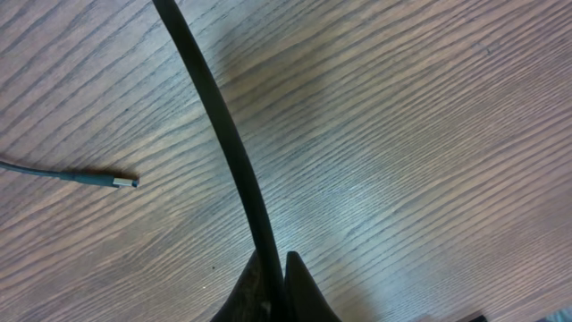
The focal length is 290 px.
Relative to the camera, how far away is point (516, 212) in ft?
0.90

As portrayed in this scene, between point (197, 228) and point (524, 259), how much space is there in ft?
1.10

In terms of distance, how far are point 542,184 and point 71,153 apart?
39.6cm

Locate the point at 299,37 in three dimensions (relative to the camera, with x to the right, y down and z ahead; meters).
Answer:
(0.011, -0.081, 0.192)

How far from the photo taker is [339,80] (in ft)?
0.68

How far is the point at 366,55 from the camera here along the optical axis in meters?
0.20

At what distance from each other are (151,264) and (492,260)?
0.33m

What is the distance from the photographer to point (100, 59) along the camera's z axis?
0.18 m

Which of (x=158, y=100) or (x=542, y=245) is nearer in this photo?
(x=158, y=100)

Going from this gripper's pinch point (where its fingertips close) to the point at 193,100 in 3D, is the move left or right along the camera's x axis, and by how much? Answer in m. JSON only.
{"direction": "left", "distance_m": 0.062}

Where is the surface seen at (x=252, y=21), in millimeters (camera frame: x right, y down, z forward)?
(-20, -88, 185)

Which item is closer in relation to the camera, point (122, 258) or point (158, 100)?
point (158, 100)

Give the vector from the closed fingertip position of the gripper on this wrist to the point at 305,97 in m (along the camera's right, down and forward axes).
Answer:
(0.016, -0.079, 0.114)

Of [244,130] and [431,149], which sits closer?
[244,130]

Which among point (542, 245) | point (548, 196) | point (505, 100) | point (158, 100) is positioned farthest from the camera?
point (542, 245)

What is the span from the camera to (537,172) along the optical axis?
0.26 m

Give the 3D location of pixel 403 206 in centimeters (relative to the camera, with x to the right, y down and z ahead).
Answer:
(10.6, 4.1, 25.6)

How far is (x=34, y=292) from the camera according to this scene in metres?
0.24

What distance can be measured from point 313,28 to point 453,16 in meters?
0.10

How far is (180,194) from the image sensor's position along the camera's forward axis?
0.742 feet

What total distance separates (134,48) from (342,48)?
136 mm

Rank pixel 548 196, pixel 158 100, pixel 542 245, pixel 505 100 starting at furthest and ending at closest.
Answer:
pixel 542 245 → pixel 548 196 → pixel 505 100 → pixel 158 100

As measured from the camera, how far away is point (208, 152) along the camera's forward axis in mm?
215

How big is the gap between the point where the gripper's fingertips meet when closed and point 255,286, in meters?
0.03

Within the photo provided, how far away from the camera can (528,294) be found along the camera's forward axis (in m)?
0.33

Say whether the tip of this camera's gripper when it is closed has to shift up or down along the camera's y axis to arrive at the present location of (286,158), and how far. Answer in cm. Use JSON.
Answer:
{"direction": "up", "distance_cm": 3.6}

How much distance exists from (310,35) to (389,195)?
14.7 cm
